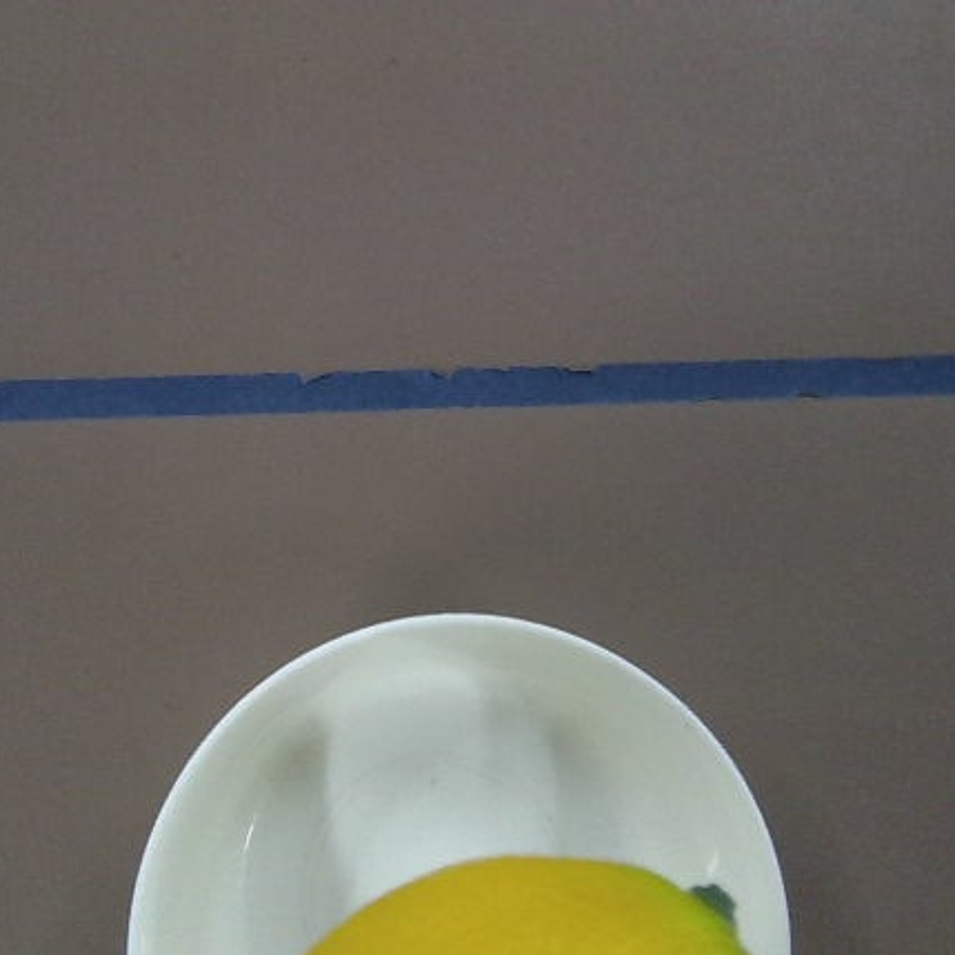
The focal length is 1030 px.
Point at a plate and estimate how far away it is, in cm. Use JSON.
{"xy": [427, 742], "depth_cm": 22.2}
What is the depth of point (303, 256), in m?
0.245
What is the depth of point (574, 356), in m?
0.245
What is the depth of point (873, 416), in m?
0.246
